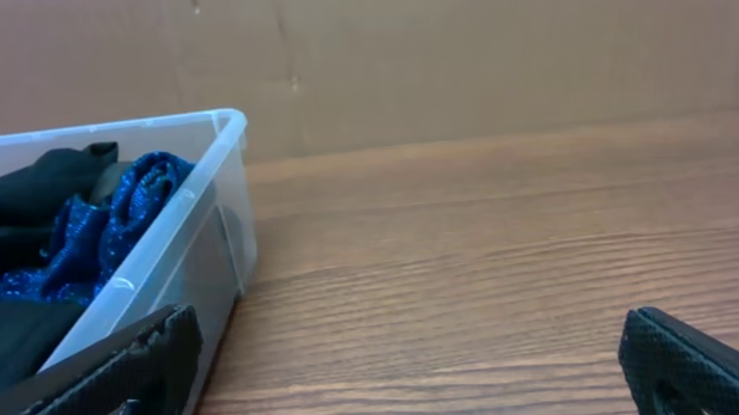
The larger black cloth near (11, 204) is positioned to the gripper's left.
For the fingertips to be even with the larger black cloth near (11, 204), the arm must advance 17.3 centimetres.
The distance from the fingertips to the container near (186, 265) is 21.7 centimetres.
In the photo, the small black cloth near (14, 331) is found to the left of the gripper.
Along the tool axis, the small black cloth near (14, 331) sits beyond the tool tip by 6.2 centimetres.
